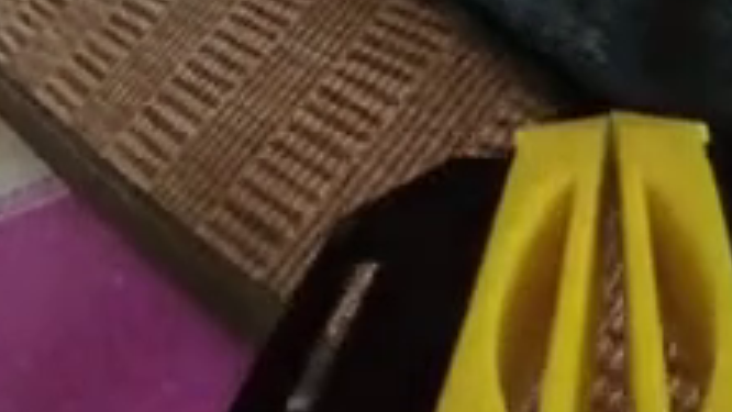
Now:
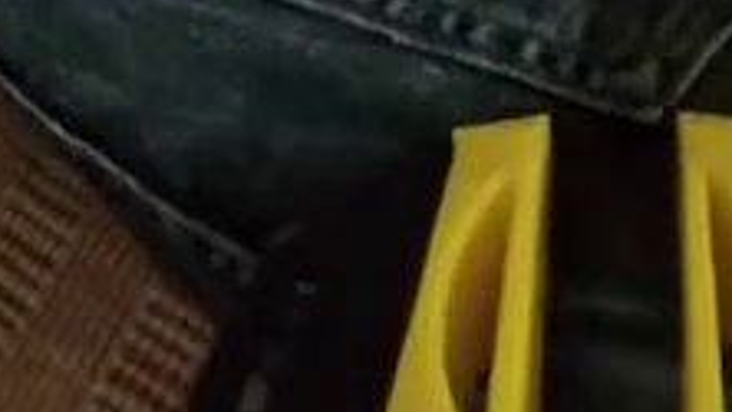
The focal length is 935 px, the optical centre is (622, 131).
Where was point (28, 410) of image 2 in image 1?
[277, 86]
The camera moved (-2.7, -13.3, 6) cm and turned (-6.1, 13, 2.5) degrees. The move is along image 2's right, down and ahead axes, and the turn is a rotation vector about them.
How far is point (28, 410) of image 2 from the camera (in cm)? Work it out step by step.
In image 1: (277, 86)
Lens distortion: too large to triangulate
Depth ≈ 25.3 cm
